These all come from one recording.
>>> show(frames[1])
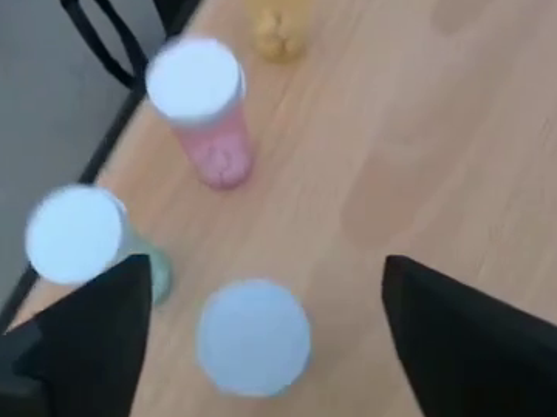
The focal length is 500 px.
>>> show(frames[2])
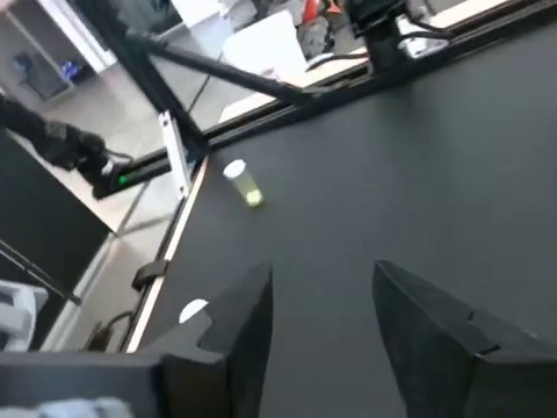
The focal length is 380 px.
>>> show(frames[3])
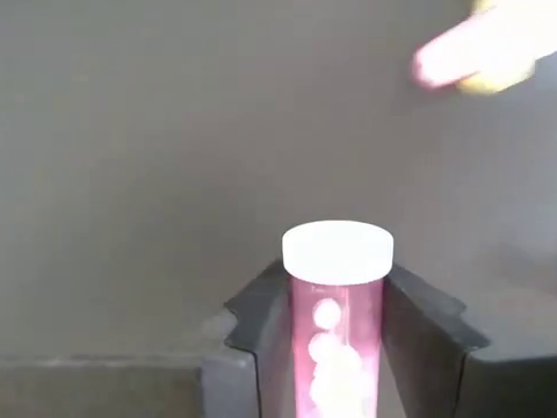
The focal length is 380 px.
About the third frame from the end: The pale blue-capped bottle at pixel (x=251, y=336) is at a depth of 112 millimeters.
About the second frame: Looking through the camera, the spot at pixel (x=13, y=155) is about 2114 millimeters away.
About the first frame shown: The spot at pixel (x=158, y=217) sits 185 millimeters from the camera.
